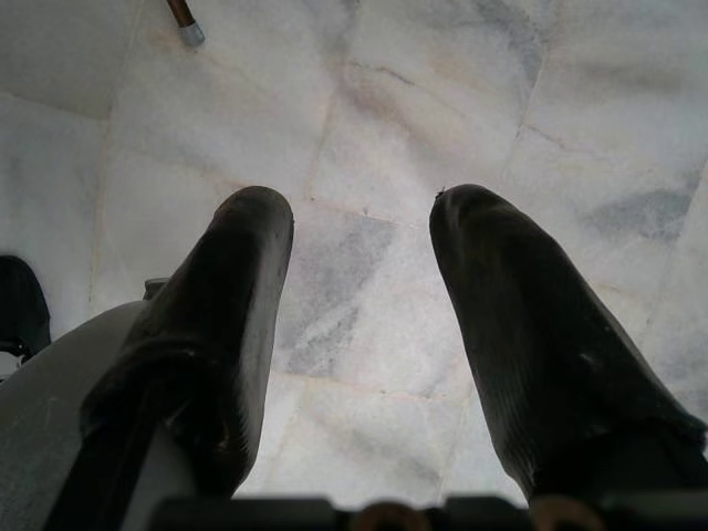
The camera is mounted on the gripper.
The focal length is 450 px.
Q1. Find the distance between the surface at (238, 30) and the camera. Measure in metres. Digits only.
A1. 0.599

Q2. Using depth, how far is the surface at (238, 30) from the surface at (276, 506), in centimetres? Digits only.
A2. 65.2

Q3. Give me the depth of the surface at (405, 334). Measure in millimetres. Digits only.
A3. 672

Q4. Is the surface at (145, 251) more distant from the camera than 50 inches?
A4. no

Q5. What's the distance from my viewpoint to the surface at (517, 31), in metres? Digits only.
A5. 0.657

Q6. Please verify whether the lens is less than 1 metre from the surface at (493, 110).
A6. yes

